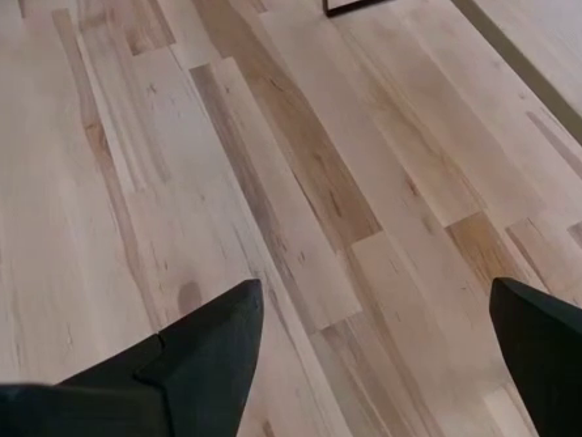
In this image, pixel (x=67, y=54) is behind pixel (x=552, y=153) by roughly 88 mm.
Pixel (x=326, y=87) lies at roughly 394 mm from the camera.
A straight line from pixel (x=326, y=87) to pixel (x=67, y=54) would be 251 mm long.
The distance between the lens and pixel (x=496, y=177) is 337 mm.
